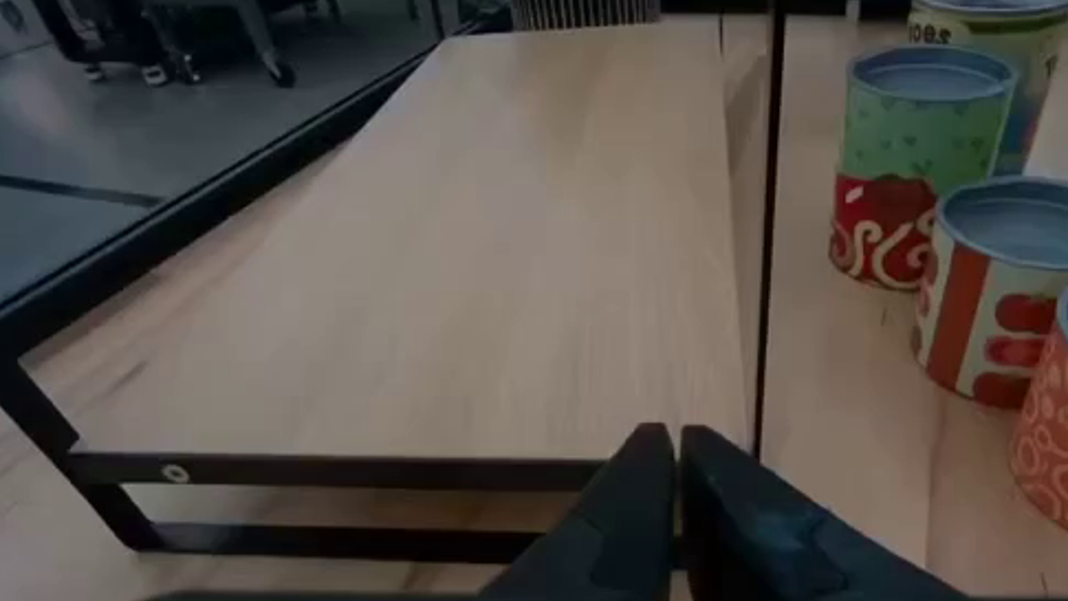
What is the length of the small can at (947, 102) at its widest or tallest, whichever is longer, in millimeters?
I'd put the small can at (947, 102) at 100 millimeters.
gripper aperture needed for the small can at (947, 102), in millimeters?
Around 55 millimeters across.
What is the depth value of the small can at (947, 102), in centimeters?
It's roughly 25.1 centimeters from the lens.
